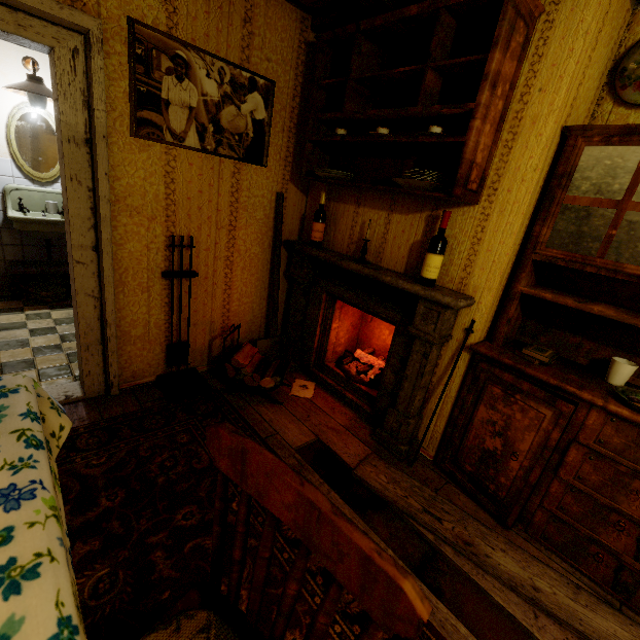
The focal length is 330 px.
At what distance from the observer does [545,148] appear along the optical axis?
171 centimetres

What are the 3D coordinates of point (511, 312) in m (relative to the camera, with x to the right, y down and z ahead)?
(1.18, -0.05, 2.02)

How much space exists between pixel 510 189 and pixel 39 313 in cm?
443

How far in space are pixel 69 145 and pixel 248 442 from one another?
2080 millimetres

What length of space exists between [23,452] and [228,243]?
2067 mm

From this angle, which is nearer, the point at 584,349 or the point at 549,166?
the point at 549,166

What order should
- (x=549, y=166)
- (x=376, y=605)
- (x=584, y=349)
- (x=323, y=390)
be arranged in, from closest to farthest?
(x=376, y=605)
(x=549, y=166)
(x=584, y=349)
(x=323, y=390)

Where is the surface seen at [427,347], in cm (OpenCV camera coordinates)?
(71, 18, 218)

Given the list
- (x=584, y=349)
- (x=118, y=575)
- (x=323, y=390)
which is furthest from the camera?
(x=323, y=390)

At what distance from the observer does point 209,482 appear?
192 cm

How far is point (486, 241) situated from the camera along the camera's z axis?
197 centimetres

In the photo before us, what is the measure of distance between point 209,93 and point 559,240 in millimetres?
2356

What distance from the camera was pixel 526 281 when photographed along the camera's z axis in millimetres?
2008

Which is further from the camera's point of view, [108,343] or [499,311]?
[108,343]

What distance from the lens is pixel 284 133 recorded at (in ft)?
8.78

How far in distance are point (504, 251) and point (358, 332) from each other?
1769mm

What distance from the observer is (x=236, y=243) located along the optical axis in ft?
9.02

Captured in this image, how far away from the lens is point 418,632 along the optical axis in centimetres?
51

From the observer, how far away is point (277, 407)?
269cm

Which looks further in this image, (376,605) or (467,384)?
(467,384)

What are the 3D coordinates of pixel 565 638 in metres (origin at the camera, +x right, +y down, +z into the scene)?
(1.10, 1.43, 1.48)

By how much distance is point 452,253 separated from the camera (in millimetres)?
2123

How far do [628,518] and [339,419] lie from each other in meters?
1.73
